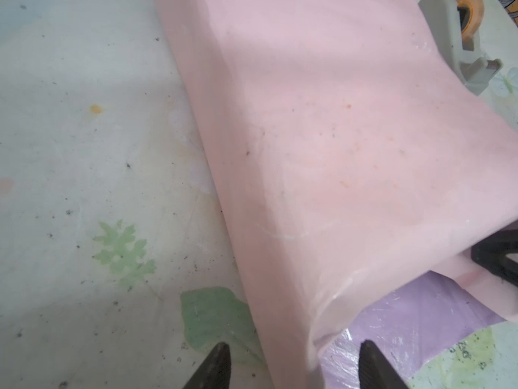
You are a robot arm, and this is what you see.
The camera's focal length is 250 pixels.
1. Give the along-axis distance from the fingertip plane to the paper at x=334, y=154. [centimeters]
~3.1 cm
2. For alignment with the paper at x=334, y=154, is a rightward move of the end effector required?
yes
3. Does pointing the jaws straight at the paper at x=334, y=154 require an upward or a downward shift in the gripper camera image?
up
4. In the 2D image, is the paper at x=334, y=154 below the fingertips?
no
